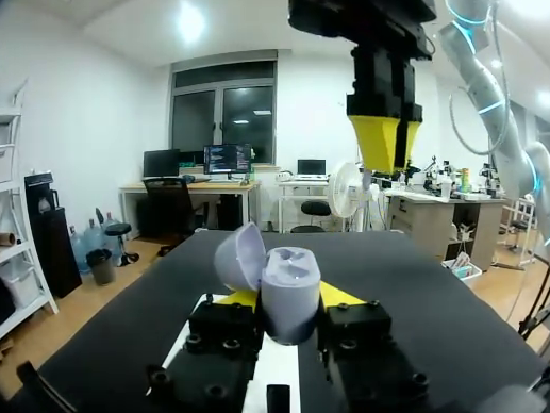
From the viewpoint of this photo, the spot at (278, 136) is 2.82 m away.
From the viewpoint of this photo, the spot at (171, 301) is 0.33 m away.
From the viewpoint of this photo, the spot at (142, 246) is 2.40 m away.
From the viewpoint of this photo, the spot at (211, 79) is 2.85 m away.
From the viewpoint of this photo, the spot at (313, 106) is 2.67 m away.
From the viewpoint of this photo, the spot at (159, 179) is 1.81 m away.
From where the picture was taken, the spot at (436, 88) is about 2.24 m away.
